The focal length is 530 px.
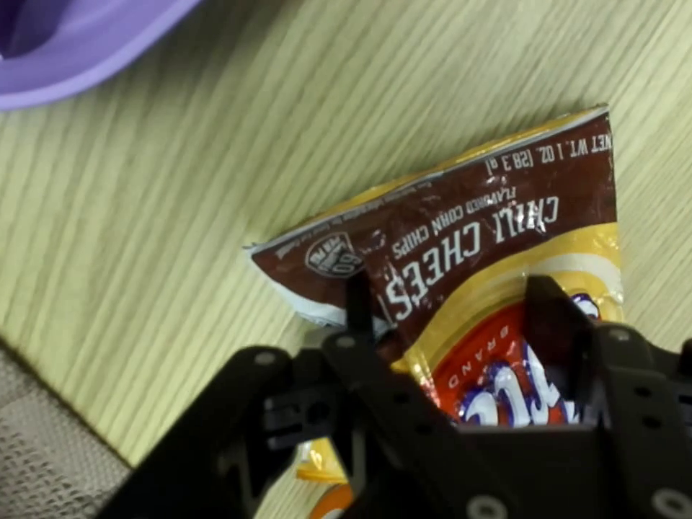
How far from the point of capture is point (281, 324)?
0.194m

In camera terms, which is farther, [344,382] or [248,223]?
[248,223]

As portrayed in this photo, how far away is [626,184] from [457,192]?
0.072 meters

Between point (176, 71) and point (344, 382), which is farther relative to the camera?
point (176, 71)

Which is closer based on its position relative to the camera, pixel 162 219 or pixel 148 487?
pixel 148 487

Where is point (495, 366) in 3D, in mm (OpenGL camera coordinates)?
(47, -34, -166)

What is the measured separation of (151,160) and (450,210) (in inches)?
3.70

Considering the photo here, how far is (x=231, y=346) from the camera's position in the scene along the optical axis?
195mm

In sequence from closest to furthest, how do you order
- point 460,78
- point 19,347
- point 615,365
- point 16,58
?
point 615,365, point 16,58, point 460,78, point 19,347

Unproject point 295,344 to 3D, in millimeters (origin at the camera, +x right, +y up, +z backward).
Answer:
(-19, -32, -198)

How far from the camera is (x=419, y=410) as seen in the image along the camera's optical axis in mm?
91

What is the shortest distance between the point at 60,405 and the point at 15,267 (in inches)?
2.21

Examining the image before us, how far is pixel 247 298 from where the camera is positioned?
0.616ft

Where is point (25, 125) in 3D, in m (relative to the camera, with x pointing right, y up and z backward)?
(-0.095, 0.040, -0.157)

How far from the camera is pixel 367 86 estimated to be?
0.533 ft

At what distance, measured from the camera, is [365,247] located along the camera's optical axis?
0.150m

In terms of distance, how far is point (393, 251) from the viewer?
0.152m

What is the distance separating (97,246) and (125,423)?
0.242 feet

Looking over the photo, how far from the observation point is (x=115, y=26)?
0.458 ft

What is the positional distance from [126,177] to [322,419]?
101 mm

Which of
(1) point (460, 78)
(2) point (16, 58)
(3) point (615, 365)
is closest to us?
(3) point (615, 365)

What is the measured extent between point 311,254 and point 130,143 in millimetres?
66

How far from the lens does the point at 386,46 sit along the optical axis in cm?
15.8
